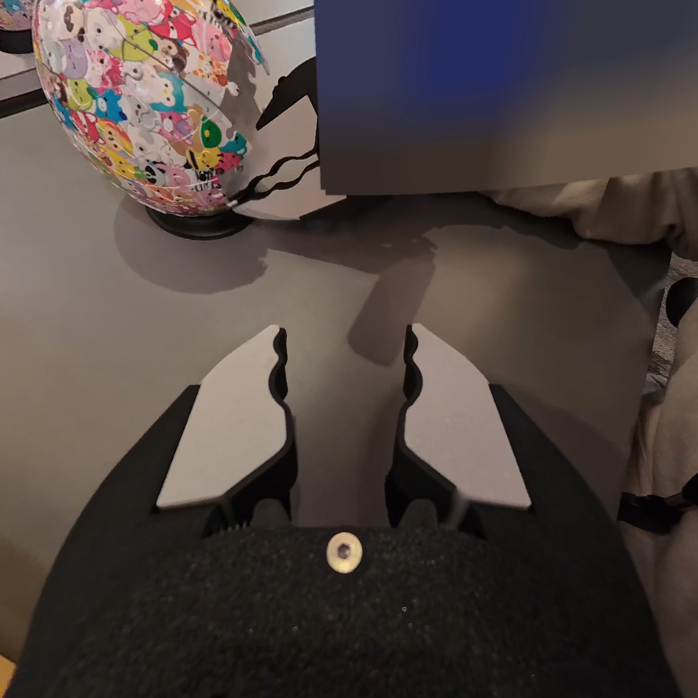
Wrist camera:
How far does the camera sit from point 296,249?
~0.249 meters
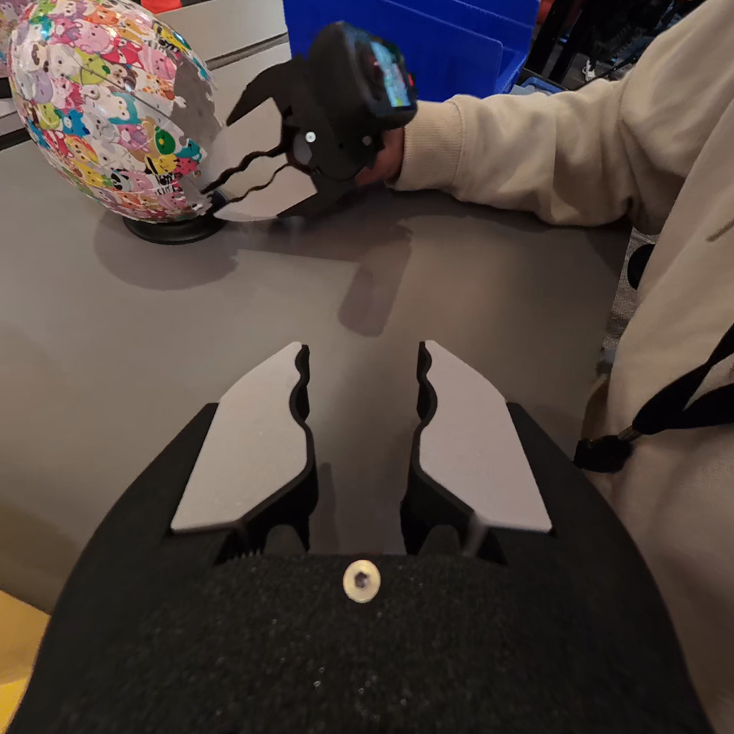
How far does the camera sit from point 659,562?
~0.184 meters
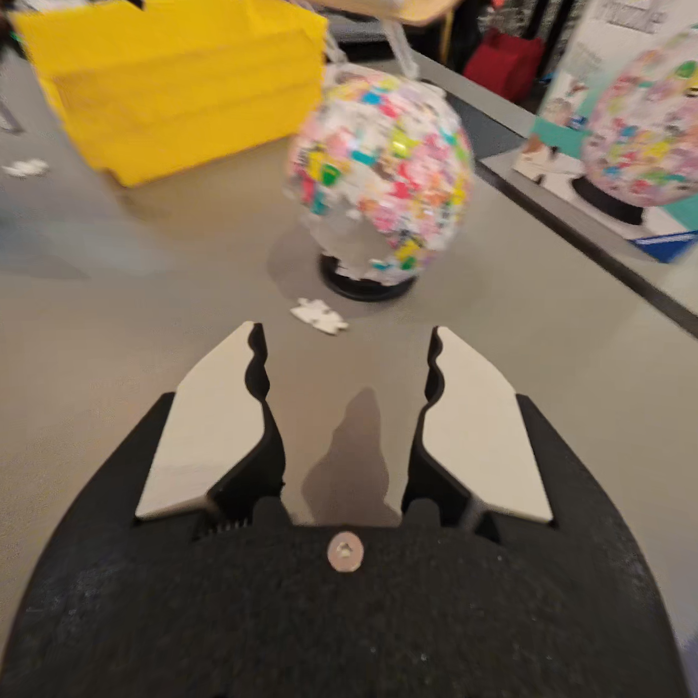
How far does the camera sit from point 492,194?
~0.329 meters
